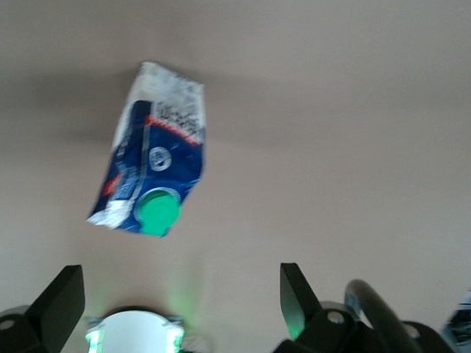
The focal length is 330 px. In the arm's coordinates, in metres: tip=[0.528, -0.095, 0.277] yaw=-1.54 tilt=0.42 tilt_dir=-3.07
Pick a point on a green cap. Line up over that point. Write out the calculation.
Green cap: at (159, 209)
Where the gripper would land: (185, 134)
Error right in the image: about -0.020 m
Error up in the image: about -0.032 m
Image right, in the arm's axes = (cos(yaw), sin(yaw)) = (cos(-1.54), sin(-1.54)) = (0.031, -1.000)
Image up, in the arm's axes = (-sin(yaw), cos(yaw)) = (1.000, 0.031)
Move = error right * image right + error up * image up = -0.020 * (0.031, -1.000) + (-0.032) * (1.000, 0.031) = (-0.033, 0.019) m
New position = tip + move = (0.528, -0.095) + (-0.033, 0.019) = (0.495, -0.076) m
Distance to move = sqrt((-0.033)^2 + 0.019^2) = 0.038 m
Lined up before moving (within 0.02 m)? 0.038 >= 0.02, so no
